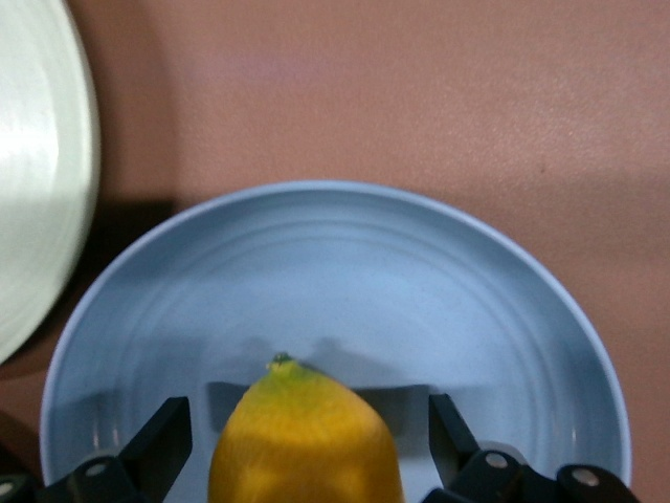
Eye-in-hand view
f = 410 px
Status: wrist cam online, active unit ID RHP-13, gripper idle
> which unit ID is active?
RHP-13
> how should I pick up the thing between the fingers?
Close gently on the sides of the lemon so the skin doesn't get bruised.
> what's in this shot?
A yellow lemon with a greenish tip sits between two black gripper fingers over a light blue plate, with part of a pale plate at the left on a brownish surface.
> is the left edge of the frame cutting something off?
Yes, a pale round plate is cut off there.
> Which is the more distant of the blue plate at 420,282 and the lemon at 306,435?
The blue plate.
